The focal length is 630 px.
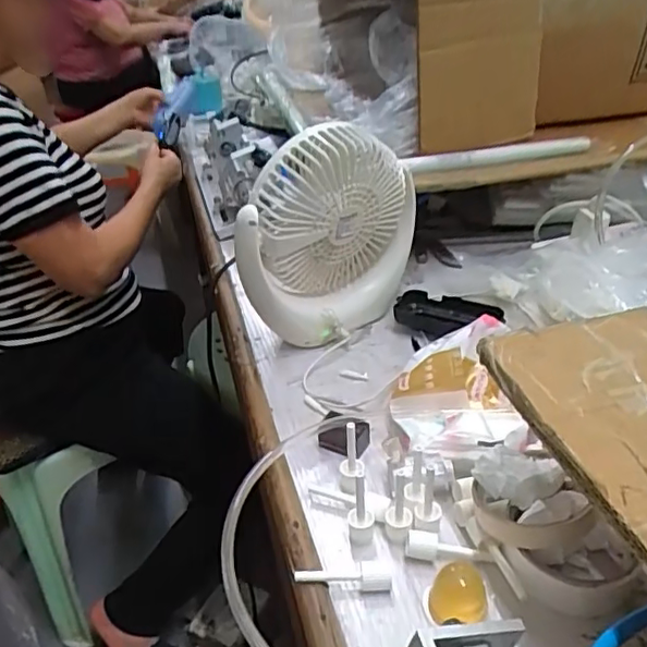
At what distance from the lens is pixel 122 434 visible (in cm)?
95.6

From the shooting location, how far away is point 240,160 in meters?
0.91

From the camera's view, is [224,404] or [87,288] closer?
[87,288]

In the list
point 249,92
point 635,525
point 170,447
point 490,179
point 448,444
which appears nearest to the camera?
point 635,525

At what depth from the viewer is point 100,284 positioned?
0.85m

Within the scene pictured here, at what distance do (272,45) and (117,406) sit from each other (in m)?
0.75

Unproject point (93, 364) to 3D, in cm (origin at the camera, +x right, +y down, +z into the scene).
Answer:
(-33.7, 6.0, 91.6)

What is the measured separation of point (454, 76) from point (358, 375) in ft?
1.31

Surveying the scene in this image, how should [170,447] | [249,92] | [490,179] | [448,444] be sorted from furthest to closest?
[249,92] → [170,447] → [490,179] → [448,444]

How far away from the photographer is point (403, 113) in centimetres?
73.0

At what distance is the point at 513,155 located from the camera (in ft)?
2.42

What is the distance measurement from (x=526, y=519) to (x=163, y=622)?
0.92 meters

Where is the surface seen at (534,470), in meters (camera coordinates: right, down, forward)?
(0.146, 0.102, 0.435)

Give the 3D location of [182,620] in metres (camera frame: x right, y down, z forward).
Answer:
(-0.253, 0.533, 1.125)

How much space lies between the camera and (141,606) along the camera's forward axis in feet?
3.66

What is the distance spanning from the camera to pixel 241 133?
3.419ft

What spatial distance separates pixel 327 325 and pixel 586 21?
498 millimetres

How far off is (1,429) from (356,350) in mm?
628

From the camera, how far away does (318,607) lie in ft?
1.34

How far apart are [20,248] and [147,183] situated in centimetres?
34.3

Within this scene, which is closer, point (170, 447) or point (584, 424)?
point (584, 424)

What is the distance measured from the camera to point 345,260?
2.182ft
